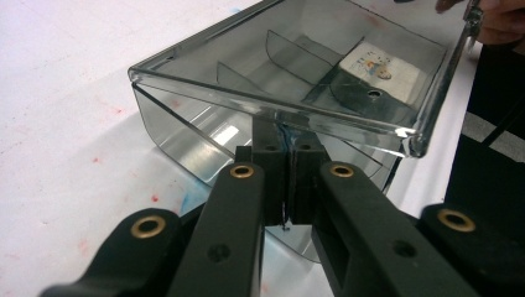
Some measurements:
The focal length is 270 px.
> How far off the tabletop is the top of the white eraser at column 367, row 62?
0.029 m
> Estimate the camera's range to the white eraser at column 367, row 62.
0.203 m
